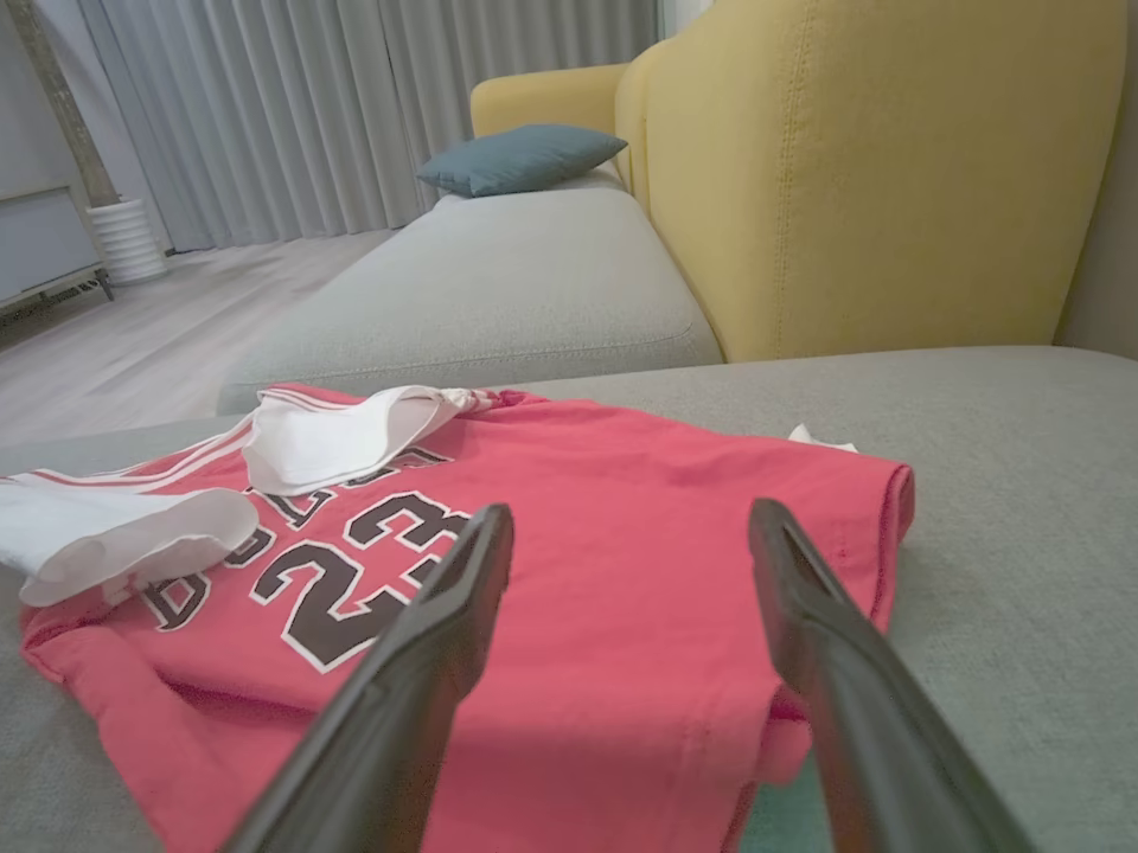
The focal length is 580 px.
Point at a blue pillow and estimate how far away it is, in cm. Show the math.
Location: (519, 161)
Edge pixels: (430, 184), (613, 136)
Size in the image = √((613 − 430)² + (184 − 136)²) = 189 px
True size ≈ 53.9 cm
Distance from the camera = focal length × true size ÷ size in the image = 580 × 53.9 ÷ 189 = 165.4 cm
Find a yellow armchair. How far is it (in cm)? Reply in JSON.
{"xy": [862, 161], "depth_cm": 46.2}
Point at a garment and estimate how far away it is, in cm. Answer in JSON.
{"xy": [625, 724], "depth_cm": 15.1}
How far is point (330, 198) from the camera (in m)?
3.361
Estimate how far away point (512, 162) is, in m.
1.519
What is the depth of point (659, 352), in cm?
61.3
